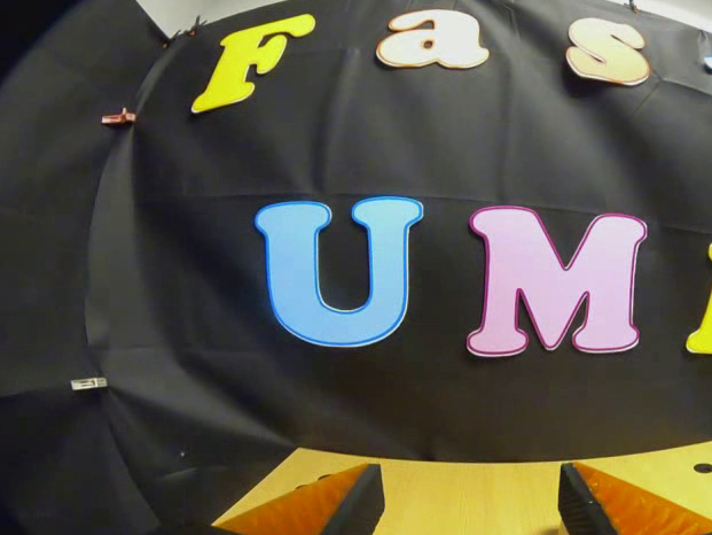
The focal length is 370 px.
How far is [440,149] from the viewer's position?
658mm

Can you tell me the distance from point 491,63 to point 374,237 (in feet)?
1.612

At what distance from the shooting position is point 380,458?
0.751 metres

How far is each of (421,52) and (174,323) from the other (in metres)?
0.863

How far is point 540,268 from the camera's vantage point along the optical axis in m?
0.603

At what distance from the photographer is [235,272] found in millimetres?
755

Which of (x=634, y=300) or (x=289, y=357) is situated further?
(x=289, y=357)

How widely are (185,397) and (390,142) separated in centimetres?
75.8

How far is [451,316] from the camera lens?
656mm

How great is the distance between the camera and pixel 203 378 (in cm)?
77.0

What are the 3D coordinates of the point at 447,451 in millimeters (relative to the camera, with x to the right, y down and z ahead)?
(178, 460, 697)

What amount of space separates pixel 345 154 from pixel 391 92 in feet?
0.592

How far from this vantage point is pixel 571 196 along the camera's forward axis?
58.9 cm

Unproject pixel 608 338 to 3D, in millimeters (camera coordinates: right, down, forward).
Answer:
(477, 150, 569)

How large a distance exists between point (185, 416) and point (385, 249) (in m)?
0.622

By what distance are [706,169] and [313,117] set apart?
85.3cm

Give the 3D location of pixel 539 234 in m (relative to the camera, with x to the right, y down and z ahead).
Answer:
(0.327, -0.074, 0.603)

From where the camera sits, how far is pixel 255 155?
76.5cm

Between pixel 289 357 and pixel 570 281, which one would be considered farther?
pixel 289 357

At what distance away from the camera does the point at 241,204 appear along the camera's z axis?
2.495 ft
